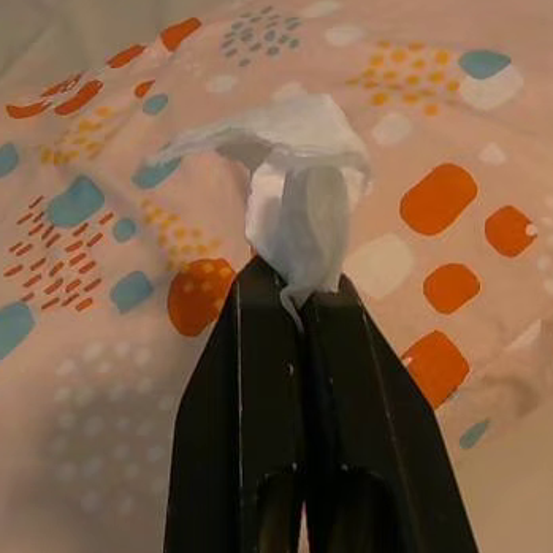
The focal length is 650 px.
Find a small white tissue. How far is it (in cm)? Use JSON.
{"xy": [303, 214], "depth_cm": 9.2}
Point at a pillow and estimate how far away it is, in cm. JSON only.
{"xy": [7, 306], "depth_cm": 29.0}
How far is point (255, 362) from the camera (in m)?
0.077
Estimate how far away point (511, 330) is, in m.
0.268
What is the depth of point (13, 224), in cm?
32.1
